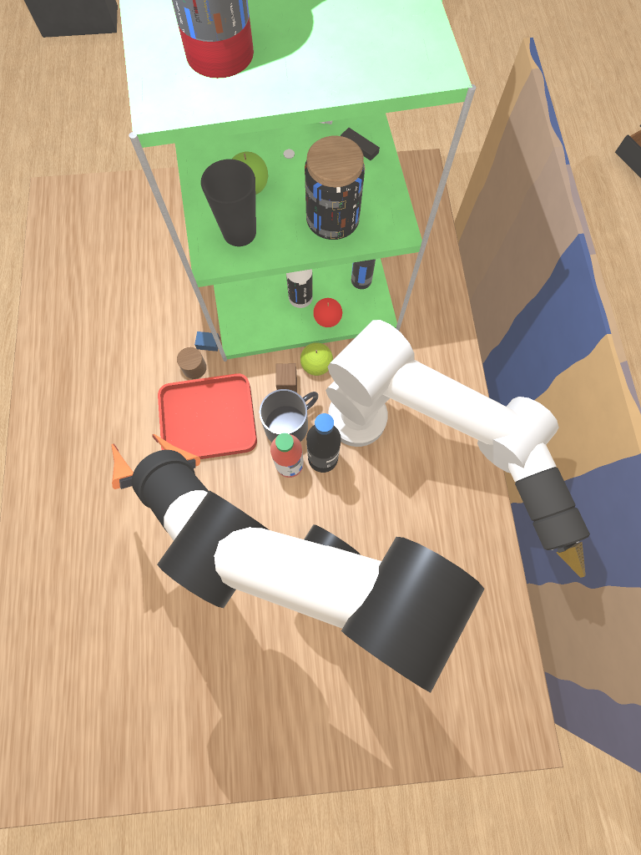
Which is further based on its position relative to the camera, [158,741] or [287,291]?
[287,291]

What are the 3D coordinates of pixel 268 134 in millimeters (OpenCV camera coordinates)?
(-90, -508, 893)

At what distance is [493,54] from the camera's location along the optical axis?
227.3 centimetres

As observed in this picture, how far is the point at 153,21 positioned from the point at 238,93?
0.487 feet

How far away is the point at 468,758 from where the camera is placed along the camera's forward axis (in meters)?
0.872

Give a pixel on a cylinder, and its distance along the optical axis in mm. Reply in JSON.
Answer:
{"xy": [191, 362], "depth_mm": 1031}

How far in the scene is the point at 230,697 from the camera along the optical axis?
89.7cm

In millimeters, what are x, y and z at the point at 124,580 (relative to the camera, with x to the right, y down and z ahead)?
(-362, 283, 954)

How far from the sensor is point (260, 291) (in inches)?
43.85

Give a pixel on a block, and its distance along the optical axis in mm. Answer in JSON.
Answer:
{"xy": [363, 142], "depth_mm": 872}

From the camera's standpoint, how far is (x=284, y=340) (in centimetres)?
108.0

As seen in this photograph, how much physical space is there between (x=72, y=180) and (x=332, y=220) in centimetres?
79.4

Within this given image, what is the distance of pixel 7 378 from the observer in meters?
1.813

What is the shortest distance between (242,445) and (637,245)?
1830 millimetres

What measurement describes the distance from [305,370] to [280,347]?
8.3 centimetres

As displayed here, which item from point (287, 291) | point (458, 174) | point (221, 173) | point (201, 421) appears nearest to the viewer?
point (221, 173)

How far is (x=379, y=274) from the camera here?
44.40 inches

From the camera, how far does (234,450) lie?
1.003 meters

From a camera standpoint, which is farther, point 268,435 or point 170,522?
point 268,435
